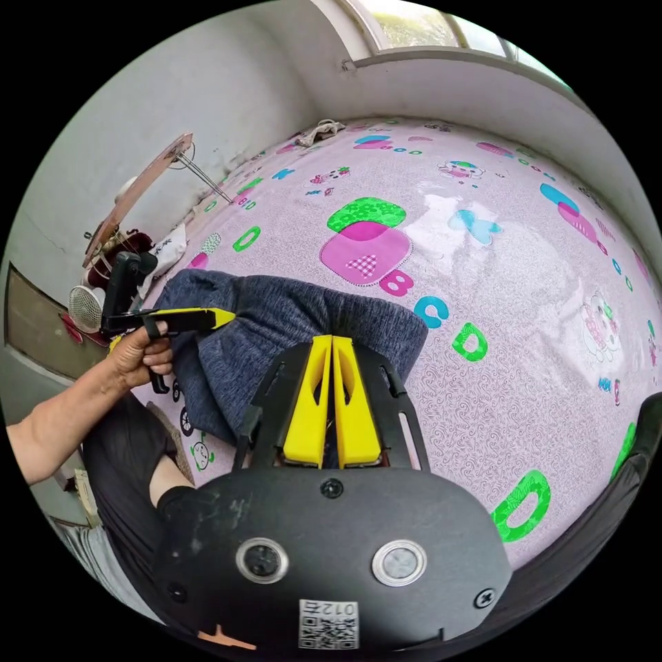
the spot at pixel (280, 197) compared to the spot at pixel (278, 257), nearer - the spot at pixel (278, 257)
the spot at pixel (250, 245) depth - 54.0 cm
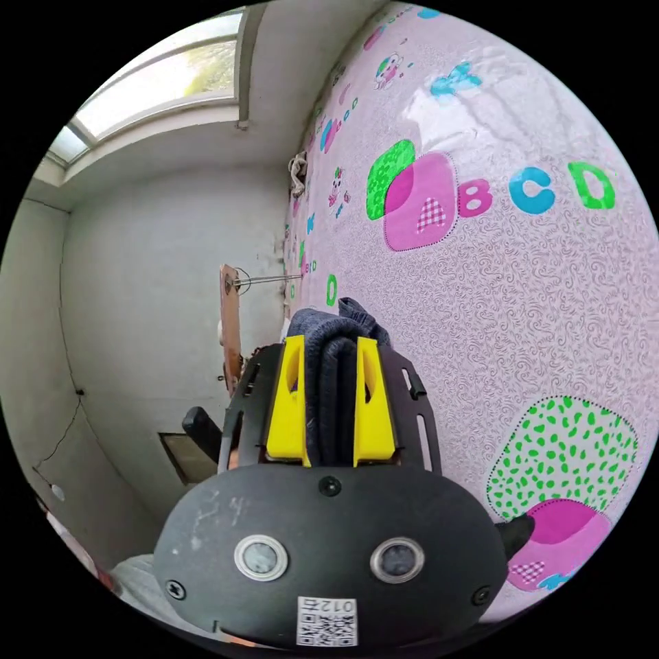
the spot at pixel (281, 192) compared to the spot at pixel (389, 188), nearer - the spot at pixel (389, 188)
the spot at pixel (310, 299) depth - 94.6 cm
